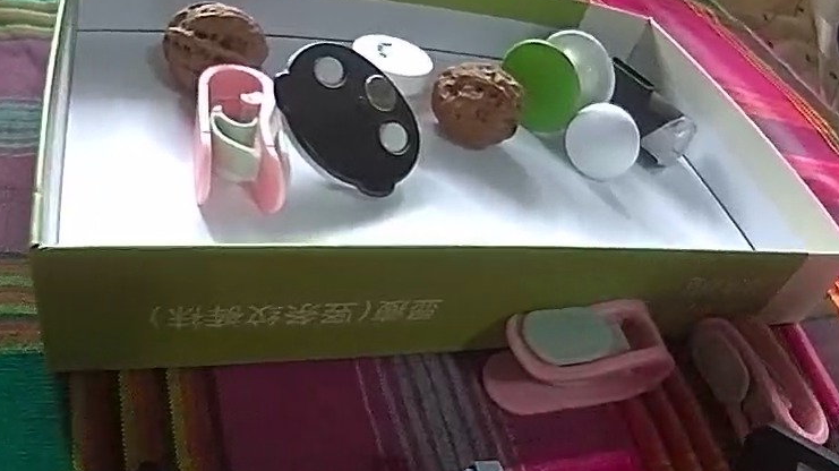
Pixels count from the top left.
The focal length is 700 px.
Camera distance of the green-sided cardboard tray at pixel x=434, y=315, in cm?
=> The green-sided cardboard tray at pixel x=434, y=315 sits about 14.7 cm away.
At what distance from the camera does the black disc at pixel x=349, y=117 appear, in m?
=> Estimated at 0.187 m.
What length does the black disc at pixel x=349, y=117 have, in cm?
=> 4.6 cm.
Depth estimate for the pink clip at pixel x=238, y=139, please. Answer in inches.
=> About 7.0 in.
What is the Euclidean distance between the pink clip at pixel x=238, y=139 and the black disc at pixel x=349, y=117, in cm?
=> Somewhere around 3.2 cm.
